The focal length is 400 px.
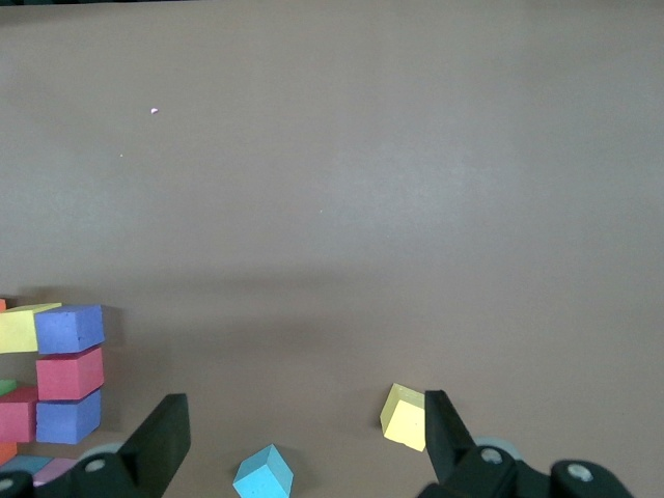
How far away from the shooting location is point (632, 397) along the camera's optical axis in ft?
2.00

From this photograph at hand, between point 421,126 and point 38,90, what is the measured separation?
582mm

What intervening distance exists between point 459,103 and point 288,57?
0.26m

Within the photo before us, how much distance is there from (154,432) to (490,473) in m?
0.10

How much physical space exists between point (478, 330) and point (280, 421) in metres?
0.34

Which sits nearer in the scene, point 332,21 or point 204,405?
point 332,21

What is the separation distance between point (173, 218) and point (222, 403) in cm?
29.8

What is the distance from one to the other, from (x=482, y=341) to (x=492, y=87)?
379 mm

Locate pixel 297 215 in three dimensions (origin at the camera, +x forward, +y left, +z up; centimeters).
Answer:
(60.6, 5.6, 5.3)

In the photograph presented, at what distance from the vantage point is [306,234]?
0.61m

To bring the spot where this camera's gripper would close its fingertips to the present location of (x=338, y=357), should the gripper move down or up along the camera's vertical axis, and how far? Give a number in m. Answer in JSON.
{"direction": "down", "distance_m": 0.105}

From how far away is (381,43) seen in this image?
1.921ft

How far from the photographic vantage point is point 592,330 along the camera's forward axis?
60.4cm

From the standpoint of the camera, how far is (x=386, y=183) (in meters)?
0.60

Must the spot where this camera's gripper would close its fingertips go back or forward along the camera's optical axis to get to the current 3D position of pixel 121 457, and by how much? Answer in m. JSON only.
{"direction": "back", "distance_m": 0.053}

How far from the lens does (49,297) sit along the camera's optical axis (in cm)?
62.6

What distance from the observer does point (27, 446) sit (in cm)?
64.4

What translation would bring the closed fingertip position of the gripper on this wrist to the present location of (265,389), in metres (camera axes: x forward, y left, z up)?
(0.461, 0.097, -0.157)

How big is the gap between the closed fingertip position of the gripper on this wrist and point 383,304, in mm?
455

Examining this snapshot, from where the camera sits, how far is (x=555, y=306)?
23.74 inches

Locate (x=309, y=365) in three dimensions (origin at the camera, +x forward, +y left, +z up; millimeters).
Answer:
(620, 38, -178)

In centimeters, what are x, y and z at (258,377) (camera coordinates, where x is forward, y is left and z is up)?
(62.4, 11.7, -19.7)

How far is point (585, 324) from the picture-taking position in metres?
0.60
